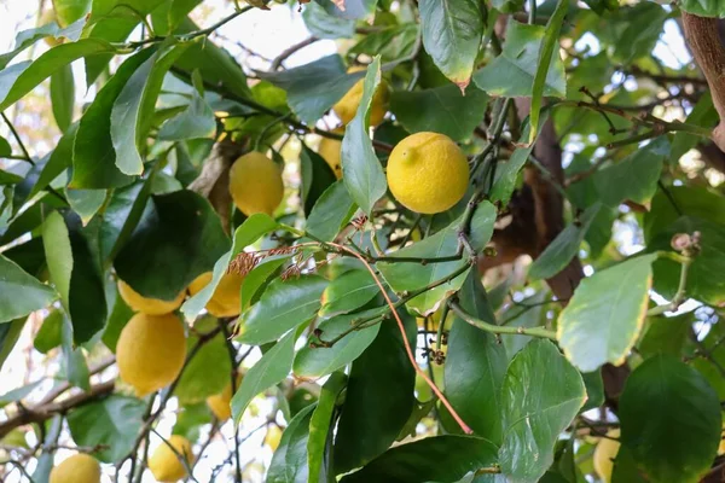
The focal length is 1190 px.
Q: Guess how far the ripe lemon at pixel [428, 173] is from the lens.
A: about 91.0 cm
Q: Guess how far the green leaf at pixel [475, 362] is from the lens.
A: about 90.8 cm
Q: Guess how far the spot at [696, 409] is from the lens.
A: about 96.6 cm
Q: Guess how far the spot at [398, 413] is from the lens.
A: about 89.7 cm
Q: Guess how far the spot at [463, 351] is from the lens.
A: about 92.0 cm
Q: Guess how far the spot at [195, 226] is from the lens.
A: about 110.9 cm
